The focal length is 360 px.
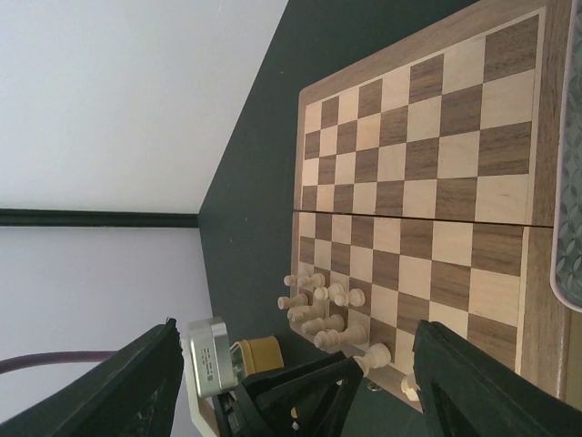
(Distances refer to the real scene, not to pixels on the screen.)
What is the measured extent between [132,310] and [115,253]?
5.89 inches

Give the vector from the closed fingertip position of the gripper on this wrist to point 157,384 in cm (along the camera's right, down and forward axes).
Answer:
(-3.2, 0.4, -1.5)

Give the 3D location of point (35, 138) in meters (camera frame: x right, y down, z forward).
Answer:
(-0.462, -0.148, 0.646)

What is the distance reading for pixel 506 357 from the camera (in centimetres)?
20.6

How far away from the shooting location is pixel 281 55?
0.53m

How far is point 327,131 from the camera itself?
37.1 centimetres

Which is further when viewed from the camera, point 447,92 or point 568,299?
point 447,92

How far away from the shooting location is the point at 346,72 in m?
0.35

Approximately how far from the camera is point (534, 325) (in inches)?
7.61

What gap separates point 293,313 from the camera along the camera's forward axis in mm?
353

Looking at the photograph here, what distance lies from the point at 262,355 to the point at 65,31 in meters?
0.54

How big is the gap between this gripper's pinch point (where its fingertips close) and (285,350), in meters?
0.42

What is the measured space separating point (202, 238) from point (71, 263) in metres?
0.29

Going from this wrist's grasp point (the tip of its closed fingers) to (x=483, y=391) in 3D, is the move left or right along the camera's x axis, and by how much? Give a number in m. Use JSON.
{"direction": "right", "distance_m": 0.032}

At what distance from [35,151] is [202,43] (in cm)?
38.8

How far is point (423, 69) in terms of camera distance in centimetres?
26.4

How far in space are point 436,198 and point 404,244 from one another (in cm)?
4.5

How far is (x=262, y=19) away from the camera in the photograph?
563 millimetres

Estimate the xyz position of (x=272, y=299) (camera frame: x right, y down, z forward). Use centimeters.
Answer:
(-2.2, 11.9, 53.0)

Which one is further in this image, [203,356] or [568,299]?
[203,356]

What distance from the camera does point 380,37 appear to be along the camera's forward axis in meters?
0.34

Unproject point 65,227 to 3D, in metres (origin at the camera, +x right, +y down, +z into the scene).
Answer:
(-0.523, 0.018, 0.829)

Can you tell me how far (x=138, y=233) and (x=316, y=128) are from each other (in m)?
0.67

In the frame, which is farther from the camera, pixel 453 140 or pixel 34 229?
pixel 34 229

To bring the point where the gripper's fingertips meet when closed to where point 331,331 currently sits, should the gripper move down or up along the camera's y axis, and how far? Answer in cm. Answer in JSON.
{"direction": "down", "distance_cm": 6.2}

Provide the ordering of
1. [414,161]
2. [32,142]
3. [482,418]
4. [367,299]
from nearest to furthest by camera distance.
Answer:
[482,418] → [414,161] → [367,299] → [32,142]

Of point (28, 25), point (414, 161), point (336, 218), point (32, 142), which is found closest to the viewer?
point (414, 161)
